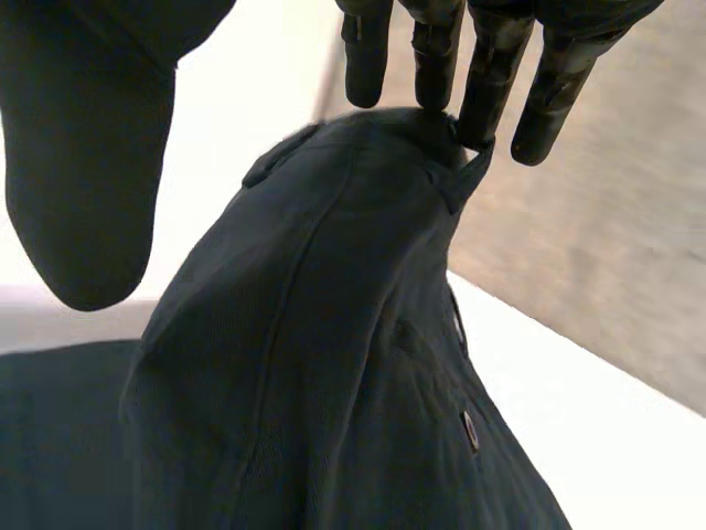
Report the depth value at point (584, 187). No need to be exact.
23 inches
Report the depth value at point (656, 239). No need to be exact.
21 inches
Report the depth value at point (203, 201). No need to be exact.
33 inches
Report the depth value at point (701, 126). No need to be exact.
20 inches
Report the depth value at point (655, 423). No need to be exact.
18 inches
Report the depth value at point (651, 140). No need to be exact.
21 inches
